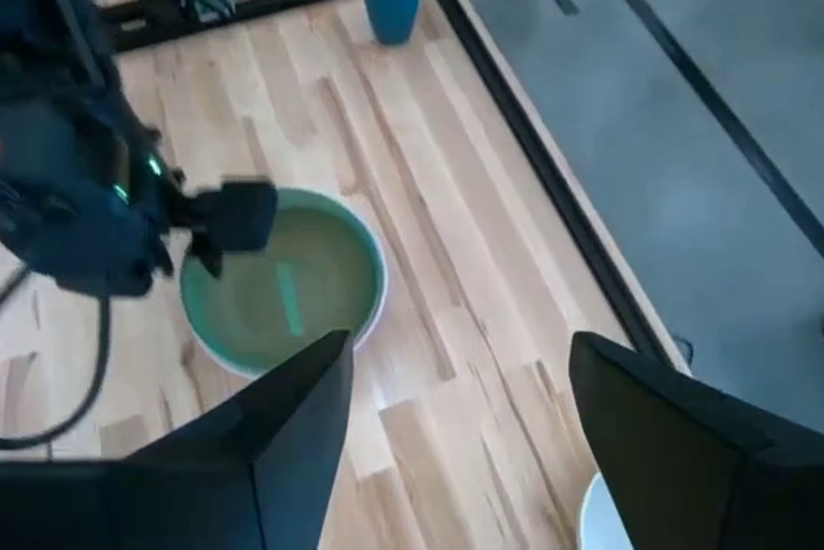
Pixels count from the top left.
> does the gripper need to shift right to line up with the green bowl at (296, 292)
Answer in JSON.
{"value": false}
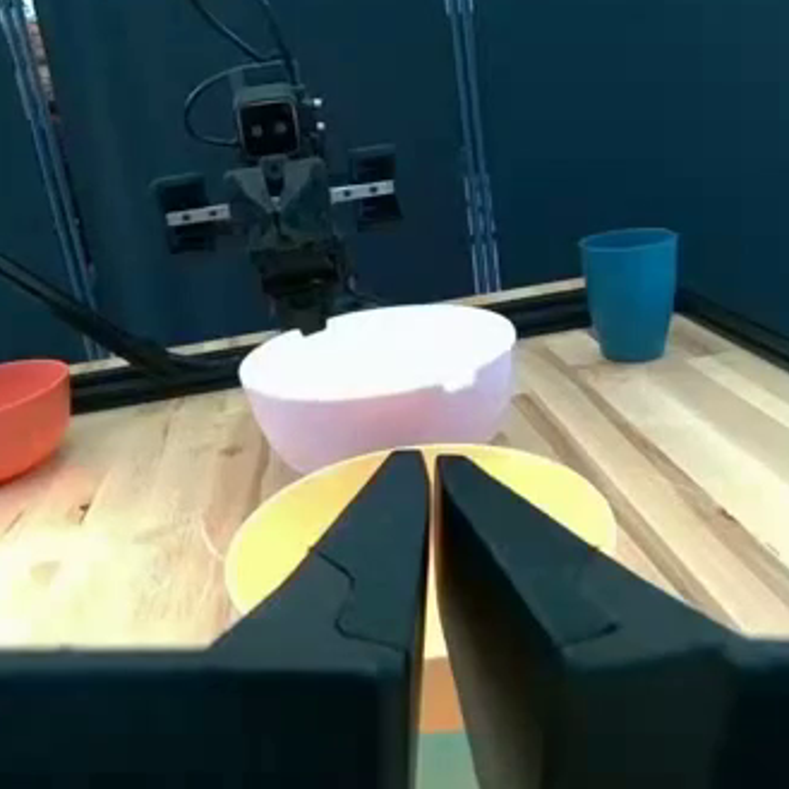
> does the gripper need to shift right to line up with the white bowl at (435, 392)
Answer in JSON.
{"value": true}
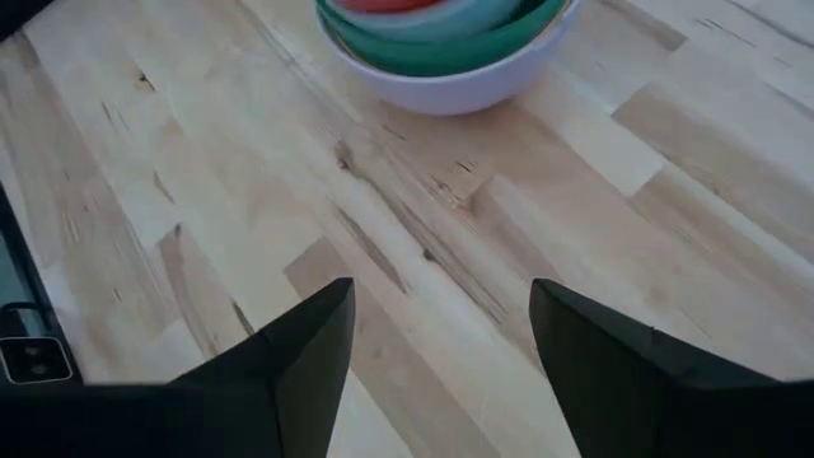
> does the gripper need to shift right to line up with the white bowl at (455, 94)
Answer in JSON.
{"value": true}
